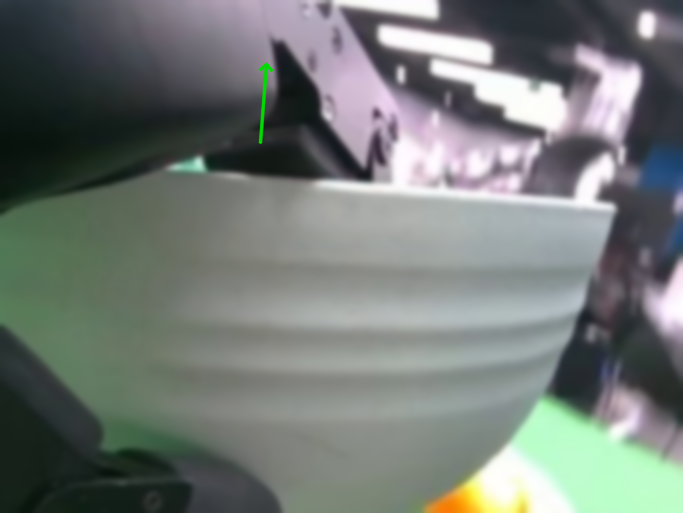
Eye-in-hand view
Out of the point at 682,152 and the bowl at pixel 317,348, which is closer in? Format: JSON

{"value": "bowl at pixel 317,348"}

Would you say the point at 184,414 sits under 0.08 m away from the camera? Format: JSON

{"value": false}

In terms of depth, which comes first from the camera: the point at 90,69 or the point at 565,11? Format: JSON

{"value": "point at 90,69"}

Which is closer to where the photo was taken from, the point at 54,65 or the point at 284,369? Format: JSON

{"value": "point at 54,65"}

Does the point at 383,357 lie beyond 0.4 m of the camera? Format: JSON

{"value": false}

